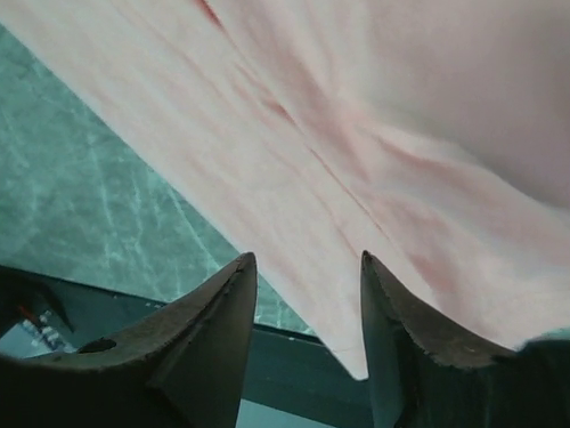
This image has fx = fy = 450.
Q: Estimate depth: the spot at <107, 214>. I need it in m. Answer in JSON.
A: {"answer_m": 0.331}
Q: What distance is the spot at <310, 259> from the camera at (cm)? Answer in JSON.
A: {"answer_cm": 25.9}
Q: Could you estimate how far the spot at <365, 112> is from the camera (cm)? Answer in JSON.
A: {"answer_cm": 18.1}
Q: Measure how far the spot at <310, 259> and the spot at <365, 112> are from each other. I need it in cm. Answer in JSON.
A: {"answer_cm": 10.5}
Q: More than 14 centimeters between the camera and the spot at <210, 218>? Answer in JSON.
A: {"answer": true}
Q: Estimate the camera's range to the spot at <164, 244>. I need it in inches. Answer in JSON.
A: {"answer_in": 12.7}
